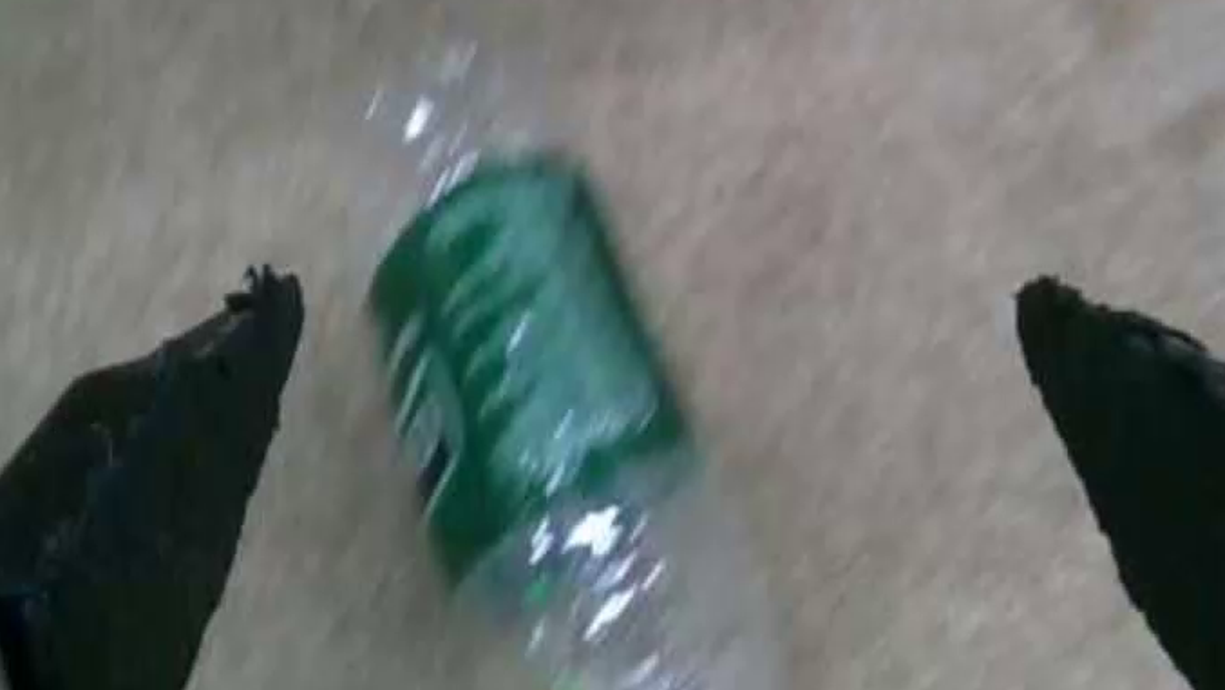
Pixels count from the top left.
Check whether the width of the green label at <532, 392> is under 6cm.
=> yep
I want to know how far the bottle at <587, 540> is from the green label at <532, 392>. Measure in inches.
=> 0.9in
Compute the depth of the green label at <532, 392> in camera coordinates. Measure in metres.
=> 0.160m
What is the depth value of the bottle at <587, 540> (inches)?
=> 6.3in
